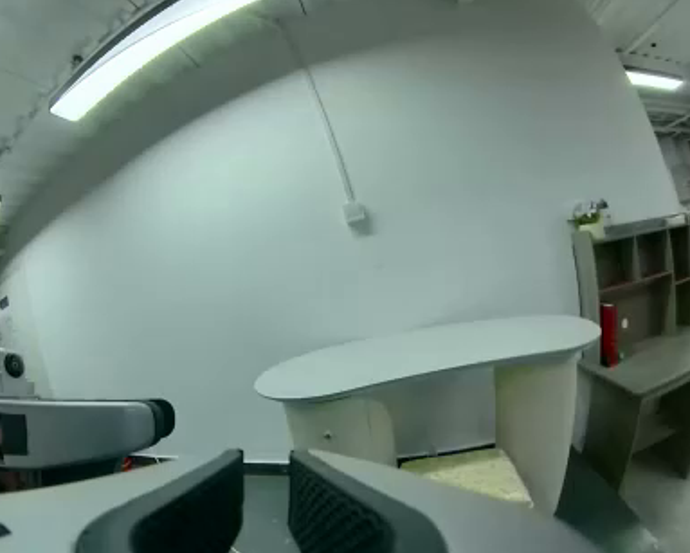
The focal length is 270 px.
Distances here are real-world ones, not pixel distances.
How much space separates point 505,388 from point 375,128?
47.48 inches

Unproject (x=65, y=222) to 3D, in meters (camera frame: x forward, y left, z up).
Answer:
(1.446, 2.141, 0.549)

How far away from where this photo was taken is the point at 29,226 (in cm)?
149.0

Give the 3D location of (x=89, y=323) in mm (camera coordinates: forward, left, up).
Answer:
(1429, 1885, -293)

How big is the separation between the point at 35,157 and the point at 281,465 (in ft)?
9.406

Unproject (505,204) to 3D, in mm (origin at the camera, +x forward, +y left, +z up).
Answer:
(1261, -748, 341)

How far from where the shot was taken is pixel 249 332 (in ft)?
4.396

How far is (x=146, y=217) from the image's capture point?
1.389 metres

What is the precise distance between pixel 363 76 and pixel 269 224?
90.3 cm

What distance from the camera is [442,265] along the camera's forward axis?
128.4cm

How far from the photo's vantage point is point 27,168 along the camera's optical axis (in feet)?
3.867

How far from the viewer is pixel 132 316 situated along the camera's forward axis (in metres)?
1.396

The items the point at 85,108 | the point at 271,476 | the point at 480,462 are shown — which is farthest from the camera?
the point at 271,476

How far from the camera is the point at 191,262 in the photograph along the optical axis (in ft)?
4.484

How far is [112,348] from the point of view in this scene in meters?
1.408

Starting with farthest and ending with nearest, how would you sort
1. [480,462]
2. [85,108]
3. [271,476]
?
[271,476]
[85,108]
[480,462]

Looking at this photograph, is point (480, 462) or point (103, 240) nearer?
point (480, 462)

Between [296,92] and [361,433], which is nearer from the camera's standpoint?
[361,433]

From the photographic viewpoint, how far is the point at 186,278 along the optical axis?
53.95 inches

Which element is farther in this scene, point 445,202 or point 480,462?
point 445,202

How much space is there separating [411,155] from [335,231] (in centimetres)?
50.2

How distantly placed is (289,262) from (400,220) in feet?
1.830

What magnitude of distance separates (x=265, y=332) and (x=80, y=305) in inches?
62.98
